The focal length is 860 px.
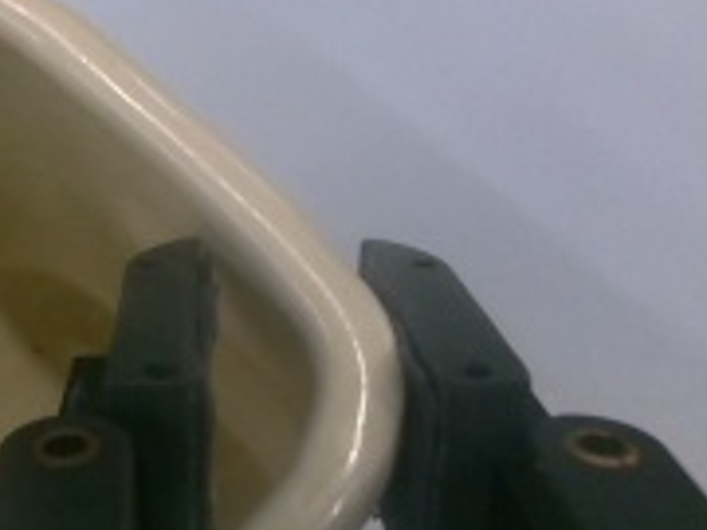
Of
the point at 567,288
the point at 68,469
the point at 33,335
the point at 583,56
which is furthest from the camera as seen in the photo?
the point at 583,56

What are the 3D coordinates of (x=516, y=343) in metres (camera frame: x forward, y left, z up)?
(0.197, -0.035, -0.017)

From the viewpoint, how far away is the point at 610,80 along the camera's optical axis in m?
0.226

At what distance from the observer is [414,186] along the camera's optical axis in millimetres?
208

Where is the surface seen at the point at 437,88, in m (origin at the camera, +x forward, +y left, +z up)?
(0.219, -0.020, 0.044)

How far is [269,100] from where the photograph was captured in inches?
8.35

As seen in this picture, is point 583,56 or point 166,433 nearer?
point 166,433

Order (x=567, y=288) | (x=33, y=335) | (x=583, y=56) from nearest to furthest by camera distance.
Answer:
(x=33, y=335) < (x=567, y=288) < (x=583, y=56)

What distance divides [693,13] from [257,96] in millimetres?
115

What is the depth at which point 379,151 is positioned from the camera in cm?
21.1

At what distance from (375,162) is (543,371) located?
0.061m

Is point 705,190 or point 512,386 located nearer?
point 512,386

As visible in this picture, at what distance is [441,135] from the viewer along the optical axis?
0.703ft

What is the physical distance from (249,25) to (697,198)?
0.116 metres

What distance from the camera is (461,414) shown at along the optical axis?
78mm

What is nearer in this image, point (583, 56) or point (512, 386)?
point (512, 386)

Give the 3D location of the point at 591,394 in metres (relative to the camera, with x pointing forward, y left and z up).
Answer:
(0.194, -0.050, -0.028)

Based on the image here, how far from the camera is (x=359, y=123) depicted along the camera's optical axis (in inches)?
8.37

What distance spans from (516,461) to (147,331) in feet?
0.118

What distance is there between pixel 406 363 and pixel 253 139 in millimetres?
132

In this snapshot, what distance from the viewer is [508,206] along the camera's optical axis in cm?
20.9

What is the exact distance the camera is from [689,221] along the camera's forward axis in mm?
214
